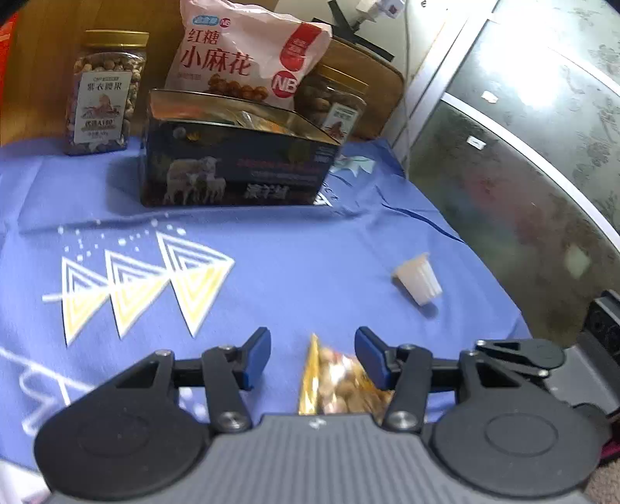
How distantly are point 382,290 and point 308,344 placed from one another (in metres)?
0.111

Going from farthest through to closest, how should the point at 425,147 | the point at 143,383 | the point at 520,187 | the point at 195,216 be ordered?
the point at 425,147, the point at 520,187, the point at 195,216, the point at 143,383

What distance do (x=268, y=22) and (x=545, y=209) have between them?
0.579 metres

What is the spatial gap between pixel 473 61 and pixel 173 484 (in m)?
0.760

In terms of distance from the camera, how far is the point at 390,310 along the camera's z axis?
0.257 metres

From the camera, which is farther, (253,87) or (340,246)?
(253,87)

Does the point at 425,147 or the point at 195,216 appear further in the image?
the point at 425,147

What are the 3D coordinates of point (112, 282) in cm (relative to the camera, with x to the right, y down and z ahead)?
(-13.2, 1.1, 15.3)

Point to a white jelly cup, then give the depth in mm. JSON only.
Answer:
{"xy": [419, 279], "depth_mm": 278}

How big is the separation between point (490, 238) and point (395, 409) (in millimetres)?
596

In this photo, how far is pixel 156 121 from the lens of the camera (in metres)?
0.176

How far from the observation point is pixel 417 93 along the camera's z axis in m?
0.576

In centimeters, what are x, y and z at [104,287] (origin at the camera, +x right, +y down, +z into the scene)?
(-13.5, 1.4, 14.7)

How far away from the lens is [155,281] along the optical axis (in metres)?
0.171

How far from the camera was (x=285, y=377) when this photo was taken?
166 millimetres

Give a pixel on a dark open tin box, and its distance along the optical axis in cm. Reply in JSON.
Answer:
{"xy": [236, 166], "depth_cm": 24.5}

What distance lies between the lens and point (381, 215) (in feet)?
1.265

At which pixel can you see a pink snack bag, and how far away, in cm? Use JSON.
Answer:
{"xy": [248, 58], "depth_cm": 29.8}

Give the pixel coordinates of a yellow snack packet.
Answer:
(337, 381)

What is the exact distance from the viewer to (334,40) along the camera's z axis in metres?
0.391

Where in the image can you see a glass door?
[543, 154]

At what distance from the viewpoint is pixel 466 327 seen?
11.66 inches
